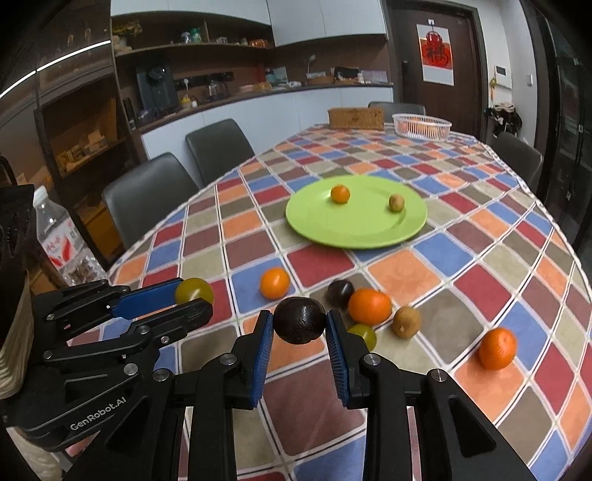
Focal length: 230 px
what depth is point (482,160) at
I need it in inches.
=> It's 20.5 inches away.
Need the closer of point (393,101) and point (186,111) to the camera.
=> Point (186,111) sits closer.
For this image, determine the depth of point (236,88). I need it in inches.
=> Point (236,88) sits about 60.9 inches away.
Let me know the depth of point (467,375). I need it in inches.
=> The camera is 5.4 inches from point (467,375).
